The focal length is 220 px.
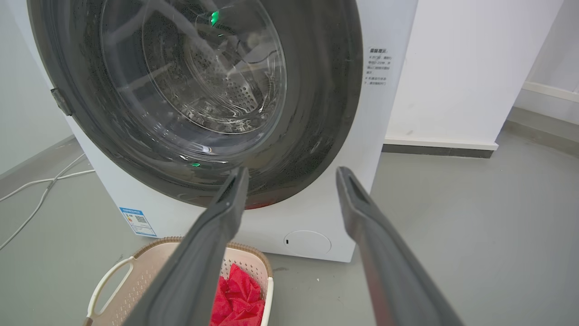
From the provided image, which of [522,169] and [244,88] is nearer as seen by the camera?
[244,88]

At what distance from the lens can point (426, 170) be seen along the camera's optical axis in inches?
36.67

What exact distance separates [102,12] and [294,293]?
657mm

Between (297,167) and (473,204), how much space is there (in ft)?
2.501

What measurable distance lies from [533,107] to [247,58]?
1.662 meters

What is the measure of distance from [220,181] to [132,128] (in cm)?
19.2

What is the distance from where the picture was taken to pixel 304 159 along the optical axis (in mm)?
357

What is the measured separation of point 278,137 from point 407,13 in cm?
23.5

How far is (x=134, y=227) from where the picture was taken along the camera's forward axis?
639 millimetres

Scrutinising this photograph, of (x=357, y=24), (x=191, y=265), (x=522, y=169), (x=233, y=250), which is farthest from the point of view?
(x=522, y=169)

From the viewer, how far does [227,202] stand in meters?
0.093

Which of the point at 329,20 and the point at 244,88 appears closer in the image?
the point at 329,20

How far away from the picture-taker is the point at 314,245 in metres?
0.555

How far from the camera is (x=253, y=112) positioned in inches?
16.55

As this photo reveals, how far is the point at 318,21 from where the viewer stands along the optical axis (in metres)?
0.249

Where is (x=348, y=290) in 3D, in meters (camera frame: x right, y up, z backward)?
(0.148, -0.323, -0.543)

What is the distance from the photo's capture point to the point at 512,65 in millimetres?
782

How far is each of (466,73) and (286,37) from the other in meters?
0.884

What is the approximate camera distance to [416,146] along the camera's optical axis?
1.022 metres

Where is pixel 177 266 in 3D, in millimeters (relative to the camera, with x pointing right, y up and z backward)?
(-34, -33, -68)

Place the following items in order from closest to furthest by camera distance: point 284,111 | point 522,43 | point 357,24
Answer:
point 357,24
point 284,111
point 522,43

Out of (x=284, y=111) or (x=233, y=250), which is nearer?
(x=284, y=111)

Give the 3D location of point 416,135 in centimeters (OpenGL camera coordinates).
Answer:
(57.9, 10.7, -100.2)
